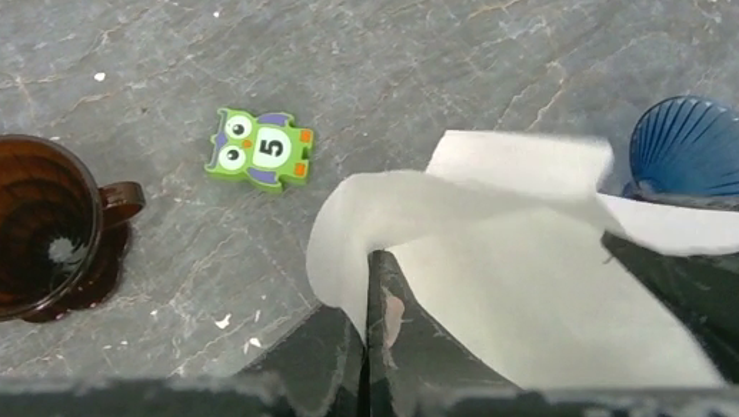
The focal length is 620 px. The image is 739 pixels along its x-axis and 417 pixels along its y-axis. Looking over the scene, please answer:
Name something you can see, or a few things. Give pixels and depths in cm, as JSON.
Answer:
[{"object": "filter", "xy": [505, 276], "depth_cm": 13.9}, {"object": "blue dripper", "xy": [699, 149], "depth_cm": 41.3}]

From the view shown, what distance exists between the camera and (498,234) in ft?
0.46

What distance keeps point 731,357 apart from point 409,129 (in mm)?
348

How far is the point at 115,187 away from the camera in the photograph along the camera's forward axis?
360 mm

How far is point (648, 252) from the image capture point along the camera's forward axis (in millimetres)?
131

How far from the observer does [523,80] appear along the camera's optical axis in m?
0.48

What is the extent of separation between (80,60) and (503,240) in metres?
0.41

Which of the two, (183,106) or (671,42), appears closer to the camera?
(183,106)

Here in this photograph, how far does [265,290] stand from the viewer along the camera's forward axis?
1.389 feet

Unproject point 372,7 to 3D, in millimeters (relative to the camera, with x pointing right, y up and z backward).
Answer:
(3, 159, -484)

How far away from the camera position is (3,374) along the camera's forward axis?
39.7 centimetres

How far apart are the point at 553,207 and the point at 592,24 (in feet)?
1.37

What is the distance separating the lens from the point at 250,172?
424 millimetres

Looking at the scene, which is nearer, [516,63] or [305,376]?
[305,376]

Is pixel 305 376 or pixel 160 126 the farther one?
pixel 160 126

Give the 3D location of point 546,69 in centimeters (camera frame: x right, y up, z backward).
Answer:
(14.0, 11.0, -48.4)

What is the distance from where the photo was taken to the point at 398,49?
0.48m

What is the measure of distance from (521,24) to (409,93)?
0.368 ft
